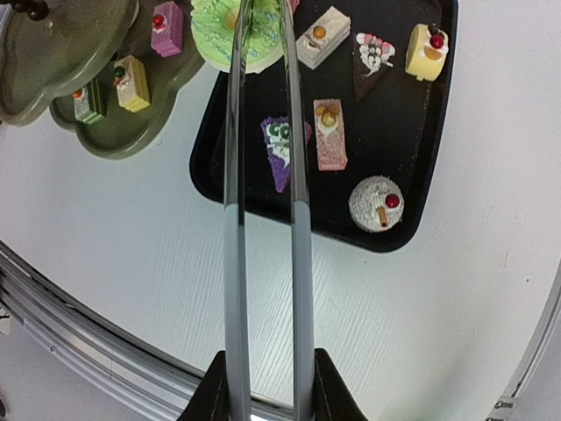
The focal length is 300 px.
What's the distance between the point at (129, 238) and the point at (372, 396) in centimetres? 35.3 centimeters
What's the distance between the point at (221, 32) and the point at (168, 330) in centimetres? 32.7 centimeters
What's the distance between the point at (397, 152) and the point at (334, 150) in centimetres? 7.6 centimeters
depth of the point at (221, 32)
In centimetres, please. 15.3 centimeters
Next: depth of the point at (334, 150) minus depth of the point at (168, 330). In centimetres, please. -6.8 centimeters
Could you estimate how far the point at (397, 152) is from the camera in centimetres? 29.2 centimeters
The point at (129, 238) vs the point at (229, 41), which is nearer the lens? the point at (229, 41)
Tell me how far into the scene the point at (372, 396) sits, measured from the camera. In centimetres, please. 29.7 centimeters
